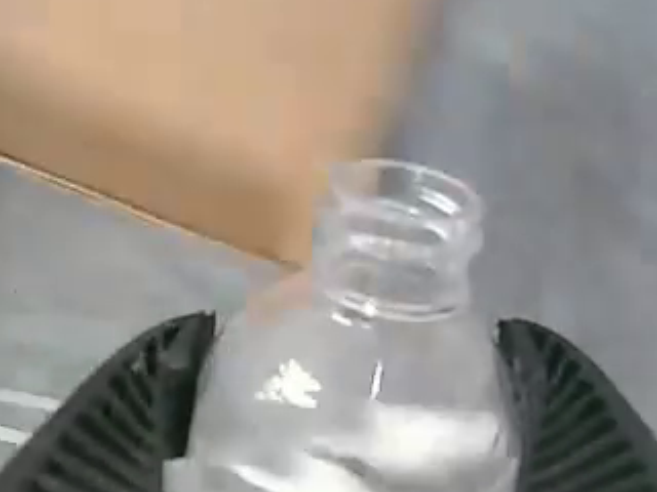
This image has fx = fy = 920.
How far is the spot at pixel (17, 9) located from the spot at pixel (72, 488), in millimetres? approximately 197 millimetres
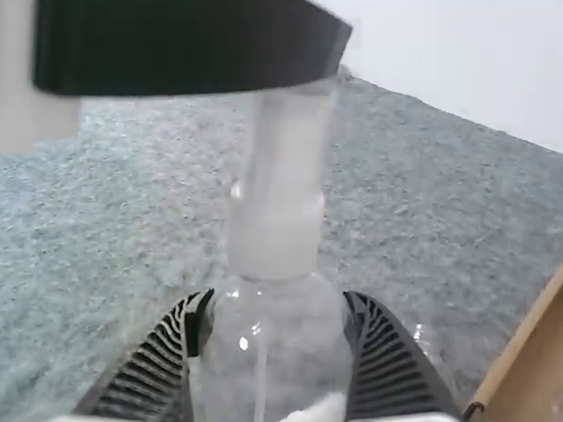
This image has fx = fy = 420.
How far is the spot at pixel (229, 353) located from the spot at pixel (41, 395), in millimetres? approximately 168 millimetres
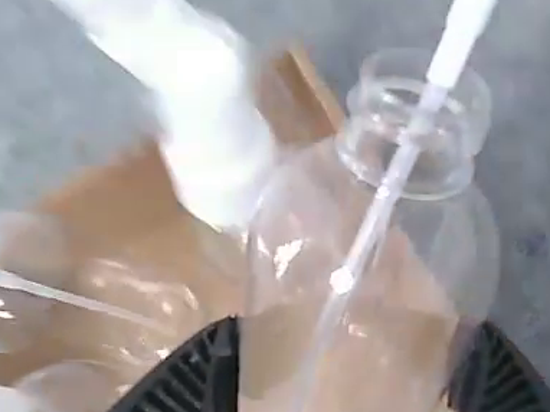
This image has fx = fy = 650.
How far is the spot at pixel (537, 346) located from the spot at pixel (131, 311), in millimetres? approximately 171 millimetres
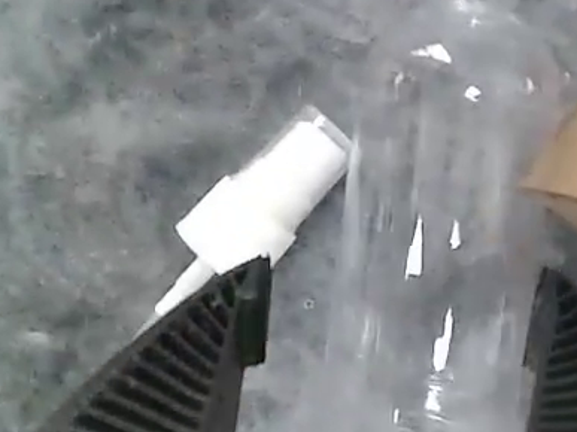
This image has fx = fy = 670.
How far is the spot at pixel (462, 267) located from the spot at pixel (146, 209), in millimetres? approximately 79 millimetres
